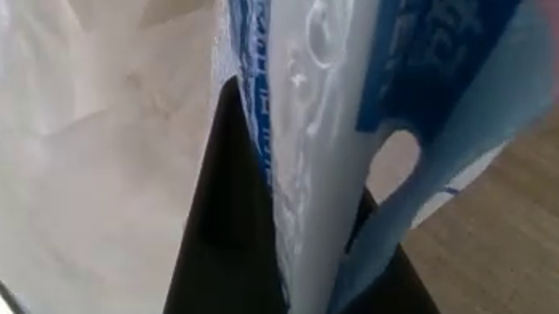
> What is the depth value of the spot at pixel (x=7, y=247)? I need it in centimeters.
About 20.9 centimeters from the camera.
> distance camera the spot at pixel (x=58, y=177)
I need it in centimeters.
21.5 centimeters or so.
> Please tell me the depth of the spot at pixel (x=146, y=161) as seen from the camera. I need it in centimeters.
Maybe 24.3 centimeters.
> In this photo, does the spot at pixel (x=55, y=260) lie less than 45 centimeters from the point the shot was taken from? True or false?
True
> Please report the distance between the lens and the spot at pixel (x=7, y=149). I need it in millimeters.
Maybe 191 millimeters.
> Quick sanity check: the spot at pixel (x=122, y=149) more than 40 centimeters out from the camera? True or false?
False
